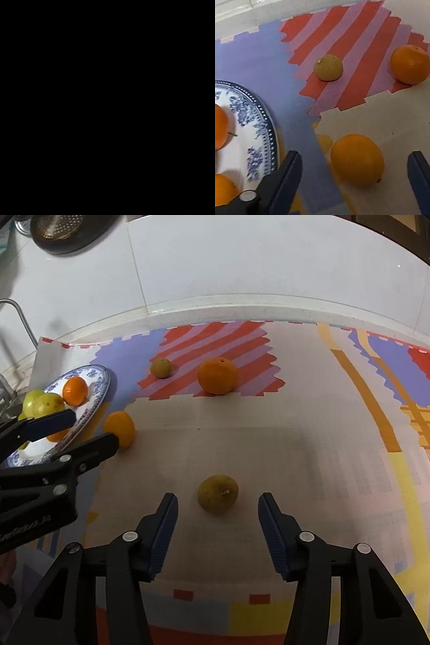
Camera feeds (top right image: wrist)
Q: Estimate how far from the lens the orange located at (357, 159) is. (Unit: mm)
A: About 131 millimeters.
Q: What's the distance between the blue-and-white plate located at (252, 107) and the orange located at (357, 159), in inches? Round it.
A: Roughly 4 inches in a straight line.
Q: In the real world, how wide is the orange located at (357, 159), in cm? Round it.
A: That'd be about 4 centimeters.
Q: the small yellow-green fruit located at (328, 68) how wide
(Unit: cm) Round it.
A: Approximately 3 centimeters.
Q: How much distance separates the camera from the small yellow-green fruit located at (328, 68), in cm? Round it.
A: Approximately 21 centimeters.
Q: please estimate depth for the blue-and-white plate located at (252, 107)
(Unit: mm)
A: 179 millimeters.
